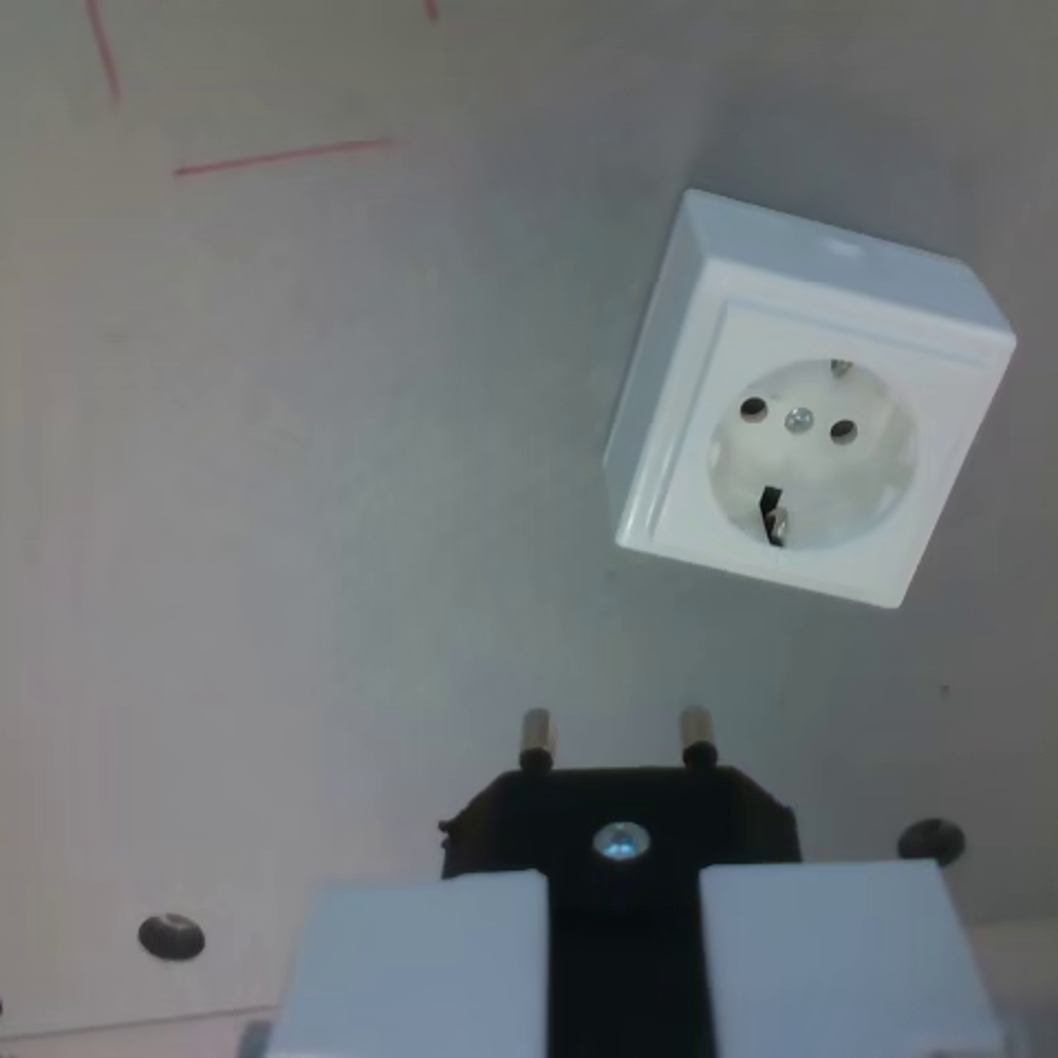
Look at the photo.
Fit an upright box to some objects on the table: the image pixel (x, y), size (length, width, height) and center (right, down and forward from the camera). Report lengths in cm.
white power socket: [803, 402]; [6.2, 6.2, 5.7]; [5.3, -3.0, 27.5] cm

